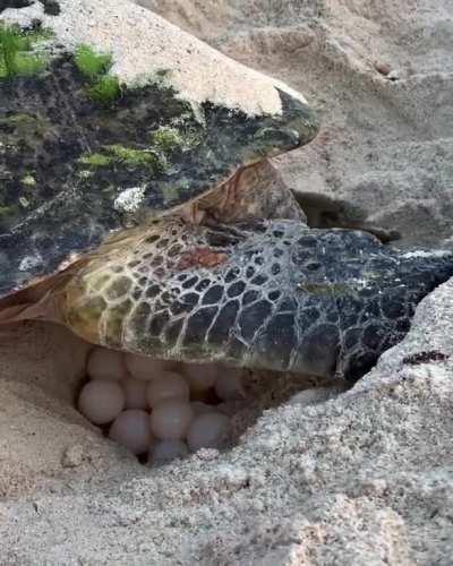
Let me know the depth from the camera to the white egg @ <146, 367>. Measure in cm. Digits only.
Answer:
120.7
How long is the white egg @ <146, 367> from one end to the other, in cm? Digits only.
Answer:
4.3
